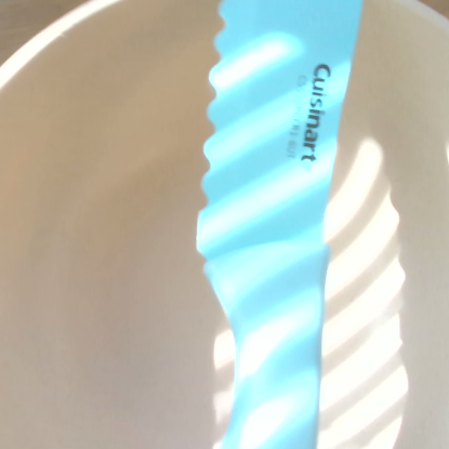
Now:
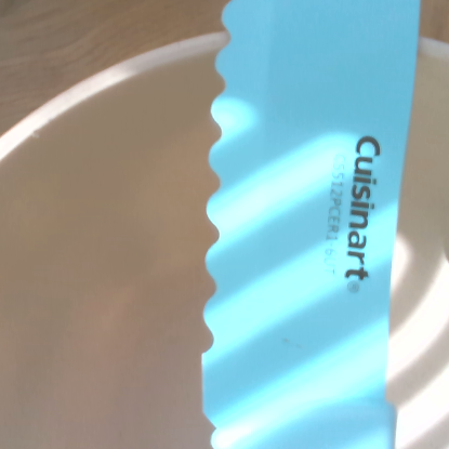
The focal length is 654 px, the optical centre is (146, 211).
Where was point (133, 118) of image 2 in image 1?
[133, 32]
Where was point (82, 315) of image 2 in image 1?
[83, 204]
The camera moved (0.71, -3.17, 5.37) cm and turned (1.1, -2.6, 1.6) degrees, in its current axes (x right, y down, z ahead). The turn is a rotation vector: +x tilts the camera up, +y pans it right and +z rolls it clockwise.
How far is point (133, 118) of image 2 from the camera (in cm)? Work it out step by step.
In image 1: (133, 32)
Lens distortion: small
Without the rotation = (133, 32) rotated by (-1.1, 2.6, -1.6) degrees = (158, 45)
Disparity in y = 45 - 118 = -73 px
Pixels from centre = 45 - 211 = -166 px
Depth = (focal length * move down - pixels from centre * move ahead) / disparity = (654 * (-3.17) - (-166) * 5.37) / (-73) = (-2073.18 - (-891.42)) / (-73) = -1181.76 / (-73) = 16.2 cm
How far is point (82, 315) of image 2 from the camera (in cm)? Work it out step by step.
In image 1: (83, 204)
Lens distortion: small
Without the rotation = (83, 204) rotated by (-1.1, 2.6, -1.6) degrees = (113, 218)
Disparity in y = 218 - 315 = -97 px
Pixels from centre = 218 - 211 = 7 px
Depth = (focal length * move down - pixels from centre * move ahead) / disparity = (654 * (-3.17) - 7 * 5.37) / (-97) = (-2073.18 - 37.59) / (-97) = -2110.77 / (-97) = 21.8 cm
